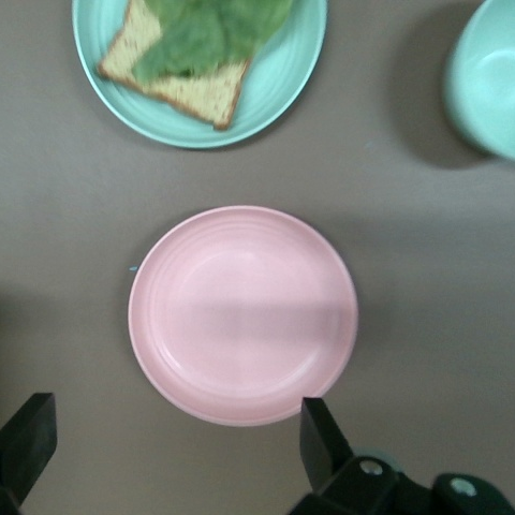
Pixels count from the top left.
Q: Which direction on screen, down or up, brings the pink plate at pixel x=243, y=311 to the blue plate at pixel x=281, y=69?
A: Up.
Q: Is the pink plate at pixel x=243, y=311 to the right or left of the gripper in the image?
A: Right.
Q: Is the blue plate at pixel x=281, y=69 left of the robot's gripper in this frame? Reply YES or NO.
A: NO.
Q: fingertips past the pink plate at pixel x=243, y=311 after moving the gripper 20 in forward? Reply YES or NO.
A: YES.
